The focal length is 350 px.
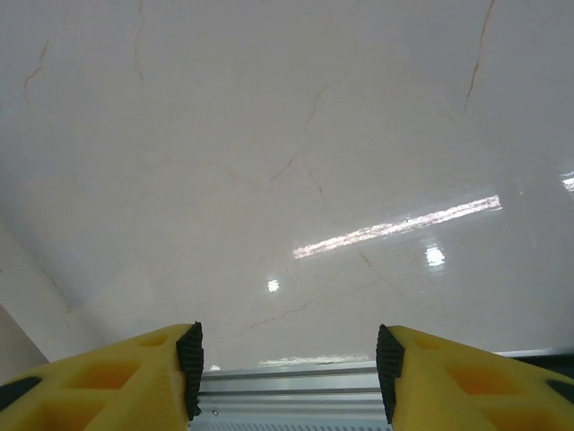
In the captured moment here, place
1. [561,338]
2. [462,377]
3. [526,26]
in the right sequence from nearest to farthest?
[462,377] < [526,26] < [561,338]

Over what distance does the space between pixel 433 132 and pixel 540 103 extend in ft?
0.207

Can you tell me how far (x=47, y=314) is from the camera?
58.2 cm

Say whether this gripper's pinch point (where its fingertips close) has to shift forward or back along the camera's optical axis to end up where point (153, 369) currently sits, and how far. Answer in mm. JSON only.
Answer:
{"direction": "back", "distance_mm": 27}

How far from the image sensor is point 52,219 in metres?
0.455

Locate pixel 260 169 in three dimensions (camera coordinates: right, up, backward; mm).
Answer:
(-22, 41, -310)

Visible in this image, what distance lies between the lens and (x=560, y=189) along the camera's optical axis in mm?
235

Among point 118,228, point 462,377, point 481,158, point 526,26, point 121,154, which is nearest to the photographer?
point 462,377

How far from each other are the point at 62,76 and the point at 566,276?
1.549ft

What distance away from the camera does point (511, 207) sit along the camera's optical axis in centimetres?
25.0

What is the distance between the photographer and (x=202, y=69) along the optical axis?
0.946 ft

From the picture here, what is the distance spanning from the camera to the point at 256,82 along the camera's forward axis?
276 mm

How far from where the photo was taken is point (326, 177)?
292 millimetres

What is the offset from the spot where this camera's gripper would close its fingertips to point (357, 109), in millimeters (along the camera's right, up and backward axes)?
(52, 112, -164)

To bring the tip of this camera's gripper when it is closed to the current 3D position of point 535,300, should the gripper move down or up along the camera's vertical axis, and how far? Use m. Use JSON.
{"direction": "down", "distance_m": 0.033}

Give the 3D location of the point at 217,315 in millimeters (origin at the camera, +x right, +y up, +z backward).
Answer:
(-81, -120, -423)

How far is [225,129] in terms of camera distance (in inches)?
12.02

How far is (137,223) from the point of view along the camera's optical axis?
40.0 centimetres

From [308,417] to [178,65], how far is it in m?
0.433

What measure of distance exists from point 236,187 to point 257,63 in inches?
4.35

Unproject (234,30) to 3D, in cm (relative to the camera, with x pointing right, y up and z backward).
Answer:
(-3.8, 13.9, -26.5)

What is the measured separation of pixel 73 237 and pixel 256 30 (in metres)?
0.364

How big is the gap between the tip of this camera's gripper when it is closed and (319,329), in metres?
0.294

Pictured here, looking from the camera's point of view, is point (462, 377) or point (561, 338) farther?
point (561, 338)

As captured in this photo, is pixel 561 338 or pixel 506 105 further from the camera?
pixel 561 338

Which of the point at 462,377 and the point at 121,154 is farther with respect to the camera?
the point at 121,154

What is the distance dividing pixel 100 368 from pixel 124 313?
47.7cm
